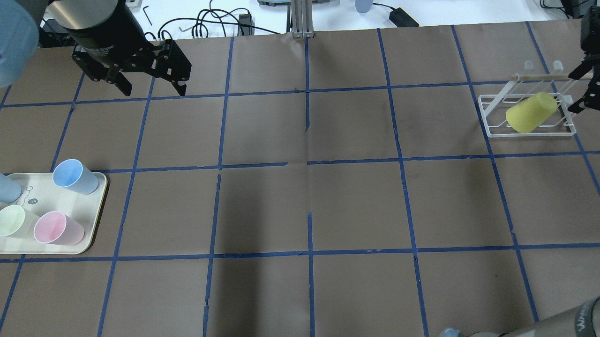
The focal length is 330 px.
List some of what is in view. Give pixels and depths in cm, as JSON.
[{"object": "black allen key", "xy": [144, 8], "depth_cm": 129.2}, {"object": "black power adapter", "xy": [397, 16], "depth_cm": 117.2}, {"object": "blue cup on desk", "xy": [362, 6], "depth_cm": 118.4}]
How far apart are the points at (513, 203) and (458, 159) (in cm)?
16.5
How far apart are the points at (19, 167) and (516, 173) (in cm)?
135.1
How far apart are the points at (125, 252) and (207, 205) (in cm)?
22.6
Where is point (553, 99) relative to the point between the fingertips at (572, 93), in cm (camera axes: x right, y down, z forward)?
2.2, -0.4, 7.9
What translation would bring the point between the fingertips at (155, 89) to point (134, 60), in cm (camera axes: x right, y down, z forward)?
1.2, -1.8, -9.2
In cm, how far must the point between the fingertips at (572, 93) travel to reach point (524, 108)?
10.1
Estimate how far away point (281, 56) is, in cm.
104.1
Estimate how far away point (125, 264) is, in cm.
79.9
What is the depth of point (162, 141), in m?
0.94
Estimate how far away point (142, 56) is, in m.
0.44
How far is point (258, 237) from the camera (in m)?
0.81
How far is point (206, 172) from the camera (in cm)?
89.4
